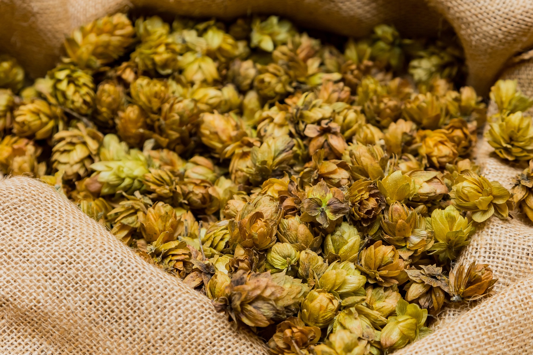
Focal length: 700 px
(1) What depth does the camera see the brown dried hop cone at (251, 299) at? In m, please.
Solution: 0.311 metres
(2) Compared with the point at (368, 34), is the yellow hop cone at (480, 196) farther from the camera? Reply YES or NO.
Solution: NO
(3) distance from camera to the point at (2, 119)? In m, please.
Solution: 0.415 metres
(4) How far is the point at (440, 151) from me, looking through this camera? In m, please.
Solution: 0.382 metres
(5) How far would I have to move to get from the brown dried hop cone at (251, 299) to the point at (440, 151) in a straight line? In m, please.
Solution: 0.141 metres
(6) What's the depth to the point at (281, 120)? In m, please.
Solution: 0.390 metres
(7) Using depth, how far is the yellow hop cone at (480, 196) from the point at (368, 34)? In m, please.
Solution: 0.154 metres
